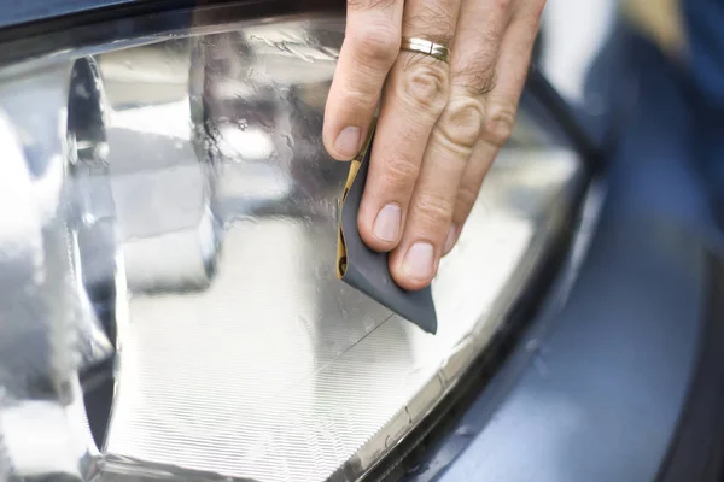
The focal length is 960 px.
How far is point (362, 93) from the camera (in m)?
0.394
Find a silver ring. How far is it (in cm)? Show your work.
Pixel: (426, 48)
Opposite edges: (402, 41), (449, 54)
Size in the image = sqrt((449 - 402)^2 + (54 - 41)^2) = 49 px
Real size ≈ 2.1 cm
Depth = focal length * real size / size in the image = 960 * 2.1 / 49 = 41.1 cm
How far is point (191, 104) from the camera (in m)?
0.407
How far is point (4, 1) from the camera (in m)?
0.400
